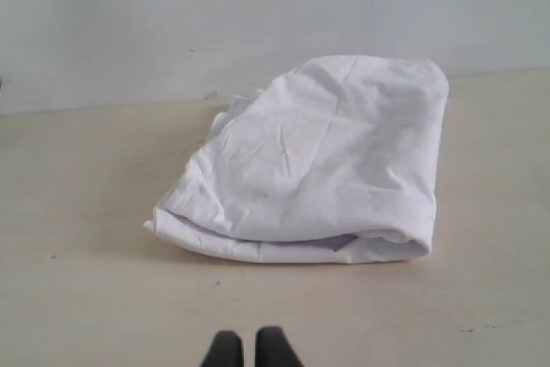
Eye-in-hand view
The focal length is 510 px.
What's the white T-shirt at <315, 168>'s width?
It's about 21.1 cm across.
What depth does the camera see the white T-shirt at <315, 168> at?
It's roughly 43.3 cm from the lens.
